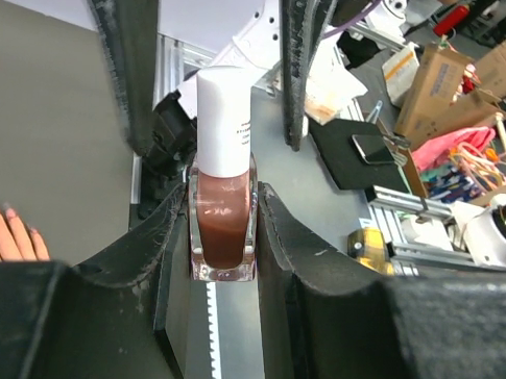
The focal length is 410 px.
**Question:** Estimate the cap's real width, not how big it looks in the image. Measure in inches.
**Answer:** 0.6 inches

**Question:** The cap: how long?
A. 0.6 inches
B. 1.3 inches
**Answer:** B. 1.3 inches

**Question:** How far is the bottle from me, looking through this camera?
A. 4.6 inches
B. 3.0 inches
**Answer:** A. 4.6 inches

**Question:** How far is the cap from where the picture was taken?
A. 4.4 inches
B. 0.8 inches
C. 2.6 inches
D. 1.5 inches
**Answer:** A. 4.4 inches

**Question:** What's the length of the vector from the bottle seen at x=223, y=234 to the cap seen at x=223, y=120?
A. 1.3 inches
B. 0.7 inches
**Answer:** A. 1.3 inches

